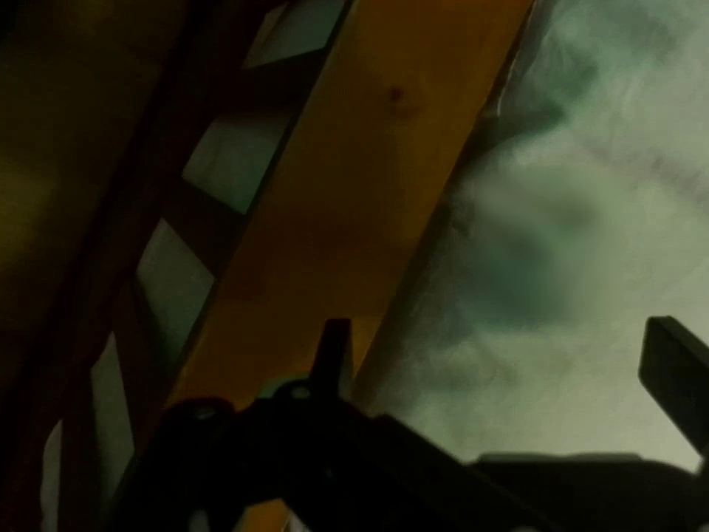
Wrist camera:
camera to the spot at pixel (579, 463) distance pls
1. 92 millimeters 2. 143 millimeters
1. 92 millimeters
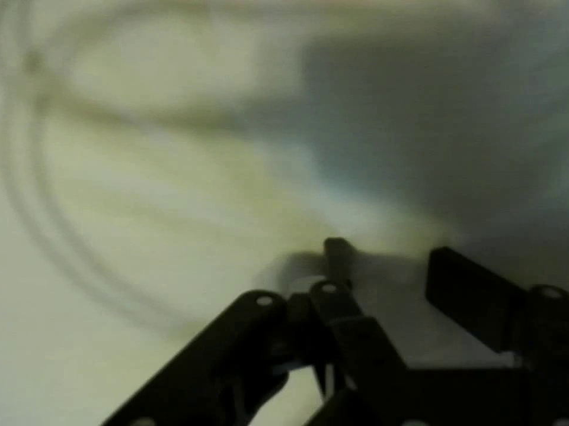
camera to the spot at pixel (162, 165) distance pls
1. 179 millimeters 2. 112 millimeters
1. 179 millimeters
